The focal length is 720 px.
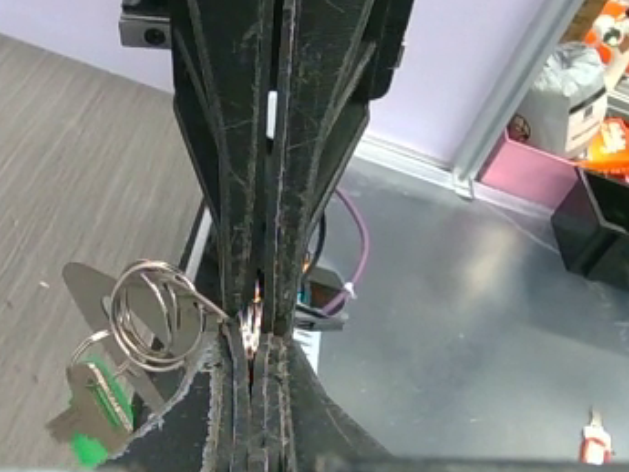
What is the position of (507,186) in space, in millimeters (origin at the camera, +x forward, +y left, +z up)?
(922, -243, 61)

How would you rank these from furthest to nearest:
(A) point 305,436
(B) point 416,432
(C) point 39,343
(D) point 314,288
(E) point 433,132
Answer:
(E) point 433,132, (D) point 314,288, (B) point 416,432, (C) point 39,343, (A) point 305,436

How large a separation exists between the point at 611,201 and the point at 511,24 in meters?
0.254

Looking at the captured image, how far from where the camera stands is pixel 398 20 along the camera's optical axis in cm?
18.6

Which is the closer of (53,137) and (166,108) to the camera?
(53,137)

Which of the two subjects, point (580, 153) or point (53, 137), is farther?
point (580, 153)

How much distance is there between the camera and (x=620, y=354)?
2.507 feet

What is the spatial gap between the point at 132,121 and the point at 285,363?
69.8cm

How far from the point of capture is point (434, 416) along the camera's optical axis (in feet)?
1.981

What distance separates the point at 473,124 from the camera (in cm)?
89.2

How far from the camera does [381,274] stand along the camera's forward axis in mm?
724

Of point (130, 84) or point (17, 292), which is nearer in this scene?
point (17, 292)

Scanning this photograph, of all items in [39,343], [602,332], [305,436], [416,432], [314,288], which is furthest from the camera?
[602,332]

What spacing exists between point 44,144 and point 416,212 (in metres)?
0.411

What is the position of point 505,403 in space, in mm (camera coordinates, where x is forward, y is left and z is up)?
(647, -171, -151)

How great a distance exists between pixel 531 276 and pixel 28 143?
0.554 meters

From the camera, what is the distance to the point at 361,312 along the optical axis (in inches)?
26.37

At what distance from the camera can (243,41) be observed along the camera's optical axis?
0.144 m

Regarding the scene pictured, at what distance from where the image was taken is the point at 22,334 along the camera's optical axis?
514 millimetres

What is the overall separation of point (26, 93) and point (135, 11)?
0.611 meters

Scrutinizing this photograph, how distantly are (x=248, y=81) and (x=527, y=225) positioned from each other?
79.9cm

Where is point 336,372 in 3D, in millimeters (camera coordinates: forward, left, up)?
(600, -18, -115)

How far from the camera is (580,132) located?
89.2cm
